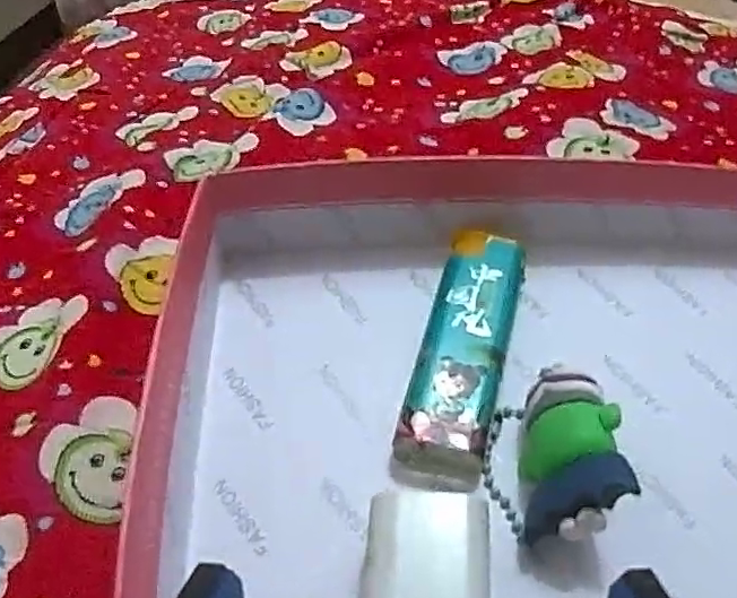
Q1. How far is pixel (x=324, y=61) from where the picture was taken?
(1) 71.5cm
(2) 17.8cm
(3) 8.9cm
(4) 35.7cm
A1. 4

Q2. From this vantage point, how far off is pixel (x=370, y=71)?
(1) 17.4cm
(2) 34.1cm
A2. 2

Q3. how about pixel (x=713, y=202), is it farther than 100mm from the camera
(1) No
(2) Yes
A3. 2

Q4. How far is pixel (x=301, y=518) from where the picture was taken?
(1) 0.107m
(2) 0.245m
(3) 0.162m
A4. 3

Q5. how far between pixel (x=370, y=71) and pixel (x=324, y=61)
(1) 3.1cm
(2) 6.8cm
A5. 1

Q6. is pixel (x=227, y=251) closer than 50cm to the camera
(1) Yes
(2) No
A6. 1

